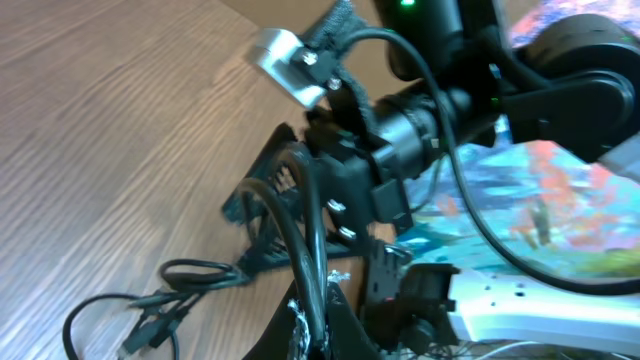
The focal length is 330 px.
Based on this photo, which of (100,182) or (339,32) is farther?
(100,182)

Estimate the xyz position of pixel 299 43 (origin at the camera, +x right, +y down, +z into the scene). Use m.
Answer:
(-0.011, -0.069, 0.164)

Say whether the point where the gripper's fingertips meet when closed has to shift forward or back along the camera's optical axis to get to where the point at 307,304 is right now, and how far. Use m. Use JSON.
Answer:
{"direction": "back", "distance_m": 0.020}

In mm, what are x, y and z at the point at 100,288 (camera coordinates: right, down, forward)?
(-235, 115, 343)

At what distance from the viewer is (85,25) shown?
1.668 ft

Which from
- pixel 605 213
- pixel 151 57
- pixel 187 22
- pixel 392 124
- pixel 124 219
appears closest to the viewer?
pixel 392 124

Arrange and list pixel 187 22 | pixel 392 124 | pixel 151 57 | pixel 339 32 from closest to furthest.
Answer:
pixel 339 32
pixel 392 124
pixel 151 57
pixel 187 22

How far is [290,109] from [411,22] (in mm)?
467

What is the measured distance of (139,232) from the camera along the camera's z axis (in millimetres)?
391

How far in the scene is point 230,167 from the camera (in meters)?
0.51

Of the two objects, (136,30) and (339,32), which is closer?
(339,32)

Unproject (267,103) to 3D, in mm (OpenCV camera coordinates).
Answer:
(-103, -148, 627)

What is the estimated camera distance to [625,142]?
0.606ft

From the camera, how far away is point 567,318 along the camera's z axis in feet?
0.92

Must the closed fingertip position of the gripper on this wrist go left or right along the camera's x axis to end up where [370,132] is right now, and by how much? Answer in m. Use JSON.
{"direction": "right", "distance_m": 0.030}

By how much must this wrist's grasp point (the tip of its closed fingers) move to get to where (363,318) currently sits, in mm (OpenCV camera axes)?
(61, 160, 361)

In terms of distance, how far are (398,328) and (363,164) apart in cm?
26.4

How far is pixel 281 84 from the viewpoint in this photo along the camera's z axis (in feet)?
0.56

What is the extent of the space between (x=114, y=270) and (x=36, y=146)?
180 millimetres

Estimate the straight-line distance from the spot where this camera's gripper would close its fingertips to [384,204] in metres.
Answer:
0.10

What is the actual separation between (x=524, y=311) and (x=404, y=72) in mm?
249

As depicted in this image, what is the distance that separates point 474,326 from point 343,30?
30.8cm

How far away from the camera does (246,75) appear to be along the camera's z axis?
2.096ft

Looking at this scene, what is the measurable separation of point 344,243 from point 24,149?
0.41m

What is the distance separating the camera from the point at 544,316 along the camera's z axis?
0.955 feet

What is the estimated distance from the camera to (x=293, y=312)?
72 millimetres

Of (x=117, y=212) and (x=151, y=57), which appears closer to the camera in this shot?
(x=117, y=212)
